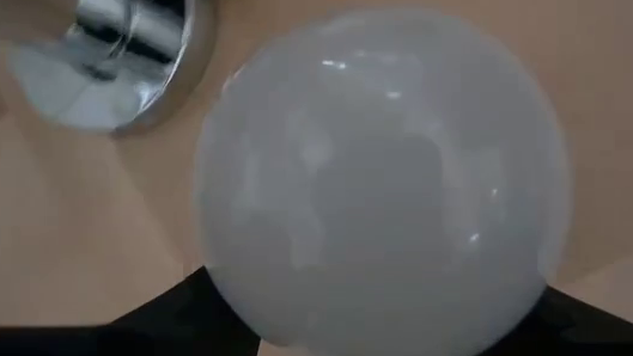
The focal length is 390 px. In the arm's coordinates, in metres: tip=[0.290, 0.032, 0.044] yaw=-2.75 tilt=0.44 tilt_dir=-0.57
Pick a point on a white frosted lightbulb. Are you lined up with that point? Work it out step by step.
White frosted lightbulb: pixel (387, 184)
Where the gripper would land: (348, 241)
Gap right in the picture ~ 0.014 m
Gap up in the picture ~ 0.018 m
Picture right, in the arm's axes = (cos(yaw), sin(yaw)) = (cos(-2.75), sin(-2.75)) = (-0.924, -0.382)
Picture up, in the arm's axes = (-sin(yaw), cos(yaw)) = (0.382, -0.924)
Move = gap right * picture right + gap up * picture up = 0.014 * (-0.924, -0.382) + 0.018 * (0.382, -0.924) = (-0.006, -0.022) m
Target = tip + move = (0.290, 0.032) + (-0.006, -0.022) = (0.284, 0.010) m
Length of the move = sqrt((-0.006)**2 + (-0.022)**2) = 0.023 m
Lined up (within 0.02 m)? 0.023 >= 0.02, so no
